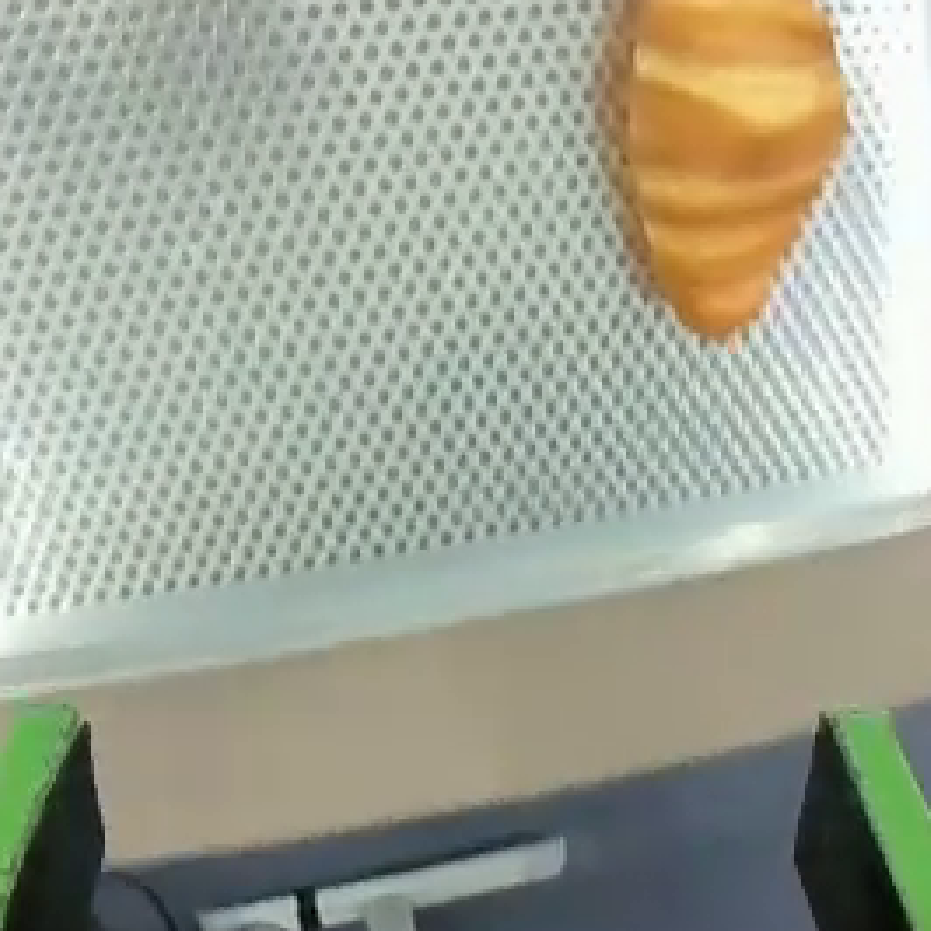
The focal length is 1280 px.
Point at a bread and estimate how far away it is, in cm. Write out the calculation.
Pixel: (733, 106)
Endpoints: (624, 106), (845, 106)
Apparent size = 845 - 624 = 221 px
Real size ≈ 6.7 cm
Distance from the camera = focal length * real size / apparent size = 1280 * 6.7 / 221 = 38.8 cm
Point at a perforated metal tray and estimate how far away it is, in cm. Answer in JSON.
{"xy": [180, 29], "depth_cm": 36.8}
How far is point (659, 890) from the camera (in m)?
1.719
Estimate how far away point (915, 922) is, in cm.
9.5
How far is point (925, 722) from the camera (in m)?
1.706
